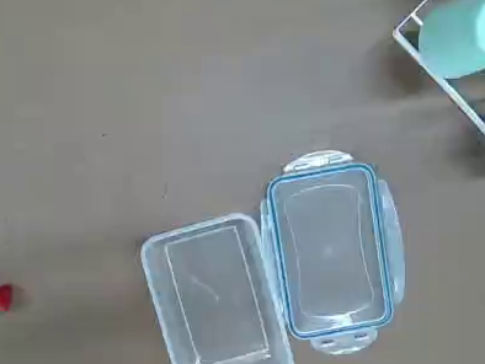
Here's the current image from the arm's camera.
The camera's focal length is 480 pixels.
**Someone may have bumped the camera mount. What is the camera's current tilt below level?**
85°

